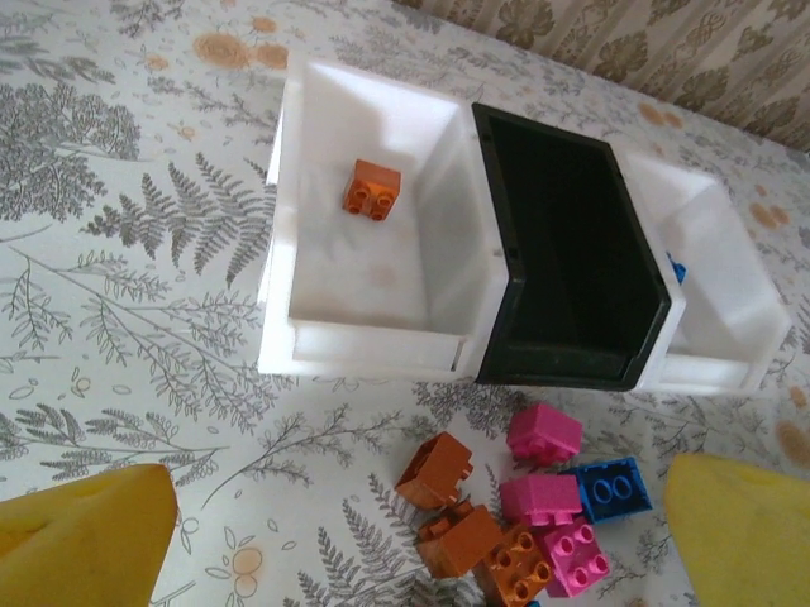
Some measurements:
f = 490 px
A horizontal scan of the image sees the blue brick at (611, 486) before the orange-brown brick at (465, 531). At which edge, left or right, does the scan finish?
left
In an upside-down mirrored copy of this picture, flipped only top to bottom, which half holds the blue brick at (611, 486): right or left?
right
